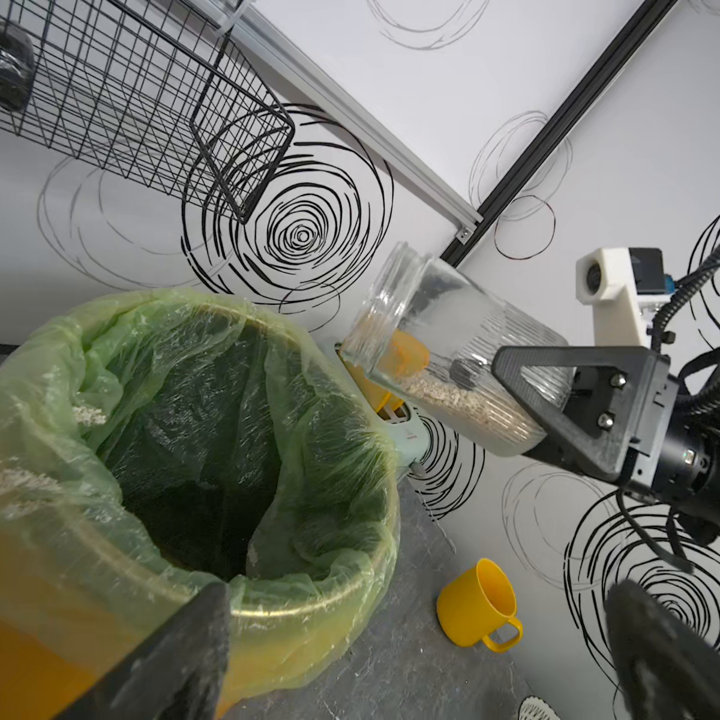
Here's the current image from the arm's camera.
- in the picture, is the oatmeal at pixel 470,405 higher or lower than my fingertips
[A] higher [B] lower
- [A] higher
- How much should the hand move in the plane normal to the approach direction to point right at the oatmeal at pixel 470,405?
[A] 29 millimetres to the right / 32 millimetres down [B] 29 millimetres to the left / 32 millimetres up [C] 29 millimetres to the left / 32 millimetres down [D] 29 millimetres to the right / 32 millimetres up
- [A] 29 millimetres to the right / 32 millimetres down
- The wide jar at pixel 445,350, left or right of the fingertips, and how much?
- 15 millimetres to the right
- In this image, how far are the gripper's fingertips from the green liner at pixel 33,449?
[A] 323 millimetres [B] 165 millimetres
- [B] 165 millimetres
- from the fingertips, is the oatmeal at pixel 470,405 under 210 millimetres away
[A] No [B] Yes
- [B] Yes
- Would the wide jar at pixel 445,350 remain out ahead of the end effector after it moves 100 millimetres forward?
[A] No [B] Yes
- [B] Yes
